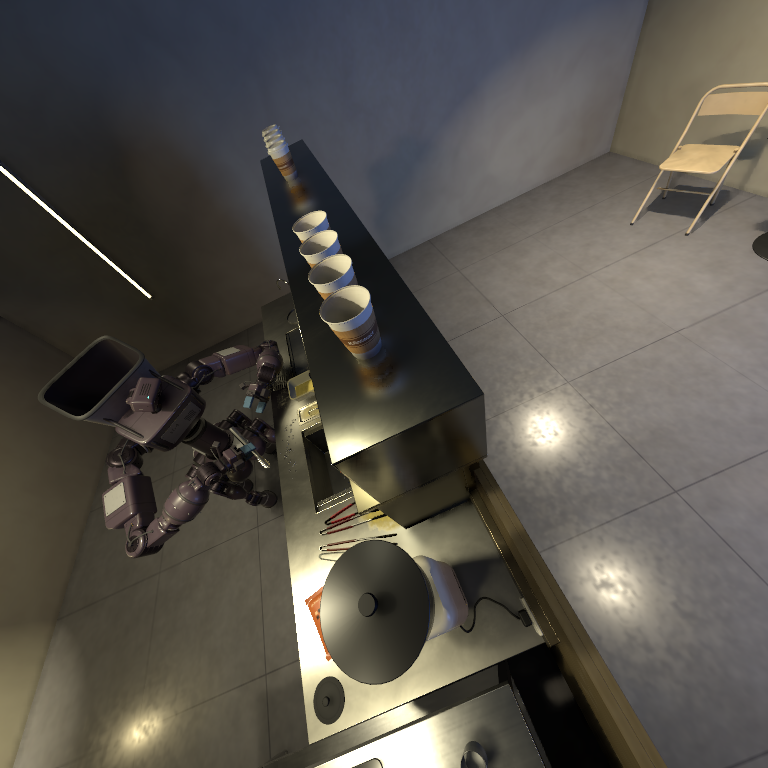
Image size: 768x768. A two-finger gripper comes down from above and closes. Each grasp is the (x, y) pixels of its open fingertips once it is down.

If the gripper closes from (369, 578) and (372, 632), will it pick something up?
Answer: Yes

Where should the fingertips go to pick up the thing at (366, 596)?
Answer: [[370, 585], [371, 624]]

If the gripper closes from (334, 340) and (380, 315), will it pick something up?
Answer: Yes

